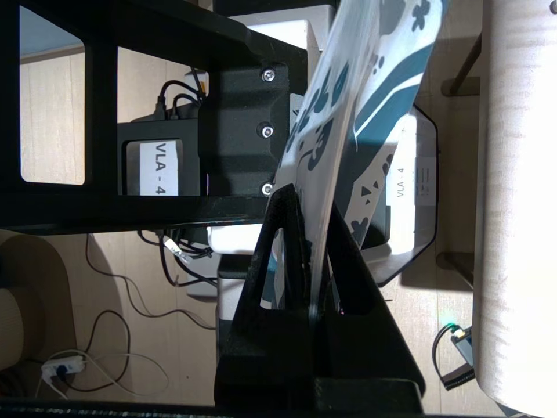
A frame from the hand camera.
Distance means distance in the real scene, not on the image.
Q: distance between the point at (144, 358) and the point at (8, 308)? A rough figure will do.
55 centimetres
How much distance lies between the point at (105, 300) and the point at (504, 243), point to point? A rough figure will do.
137 centimetres
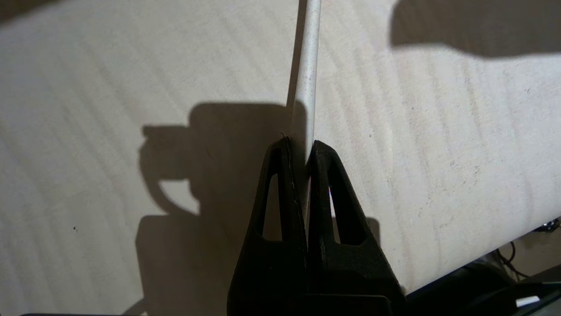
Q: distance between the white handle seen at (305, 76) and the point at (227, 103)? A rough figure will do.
4 centimetres
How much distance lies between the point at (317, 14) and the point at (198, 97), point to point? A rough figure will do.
6 centimetres
